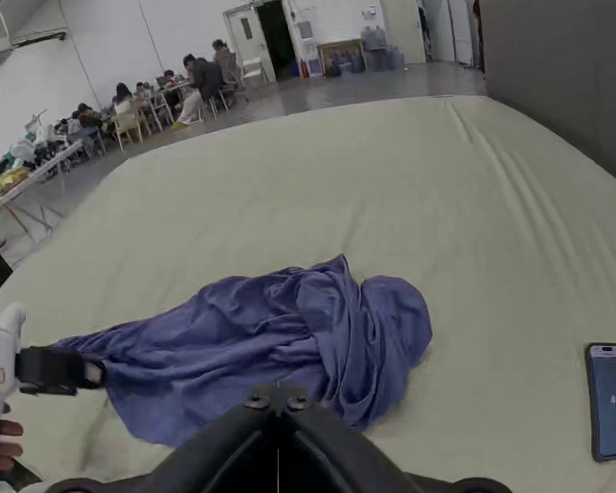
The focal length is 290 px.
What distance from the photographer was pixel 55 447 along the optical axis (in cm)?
24.5

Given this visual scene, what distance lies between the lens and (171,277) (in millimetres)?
505

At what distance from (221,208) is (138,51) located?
315.57 inches

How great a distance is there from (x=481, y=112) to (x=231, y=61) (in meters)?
5.01

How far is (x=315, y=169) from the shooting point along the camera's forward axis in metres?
0.74

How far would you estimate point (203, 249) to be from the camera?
0.55 m

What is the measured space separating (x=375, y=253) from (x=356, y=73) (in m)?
6.28

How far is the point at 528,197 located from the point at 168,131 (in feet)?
18.23

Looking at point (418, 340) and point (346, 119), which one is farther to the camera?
point (346, 119)

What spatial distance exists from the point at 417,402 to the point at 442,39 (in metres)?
7.92

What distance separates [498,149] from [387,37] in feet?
21.82

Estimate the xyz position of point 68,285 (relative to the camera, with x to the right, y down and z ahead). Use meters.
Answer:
(-0.598, 0.096, 0.559)

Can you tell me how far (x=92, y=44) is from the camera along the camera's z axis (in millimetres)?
5170

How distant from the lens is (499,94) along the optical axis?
100.9 cm

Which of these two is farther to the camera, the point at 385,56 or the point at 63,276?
the point at 385,56

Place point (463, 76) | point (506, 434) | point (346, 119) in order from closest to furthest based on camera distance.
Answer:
point (506, 434) → point (346, 119) → point (463, 76)

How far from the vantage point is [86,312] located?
1.541ft

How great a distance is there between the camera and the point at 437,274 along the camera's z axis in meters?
0.40

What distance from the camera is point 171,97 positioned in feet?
15.56

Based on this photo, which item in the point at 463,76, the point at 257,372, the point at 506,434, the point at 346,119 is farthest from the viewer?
the point at 463,76

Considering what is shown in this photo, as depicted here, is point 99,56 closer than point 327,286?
No

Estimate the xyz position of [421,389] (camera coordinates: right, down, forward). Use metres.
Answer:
(0.128, 0.153, 0.280)

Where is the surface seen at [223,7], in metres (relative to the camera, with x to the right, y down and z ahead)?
(-1.745, -5.498, 5.014)
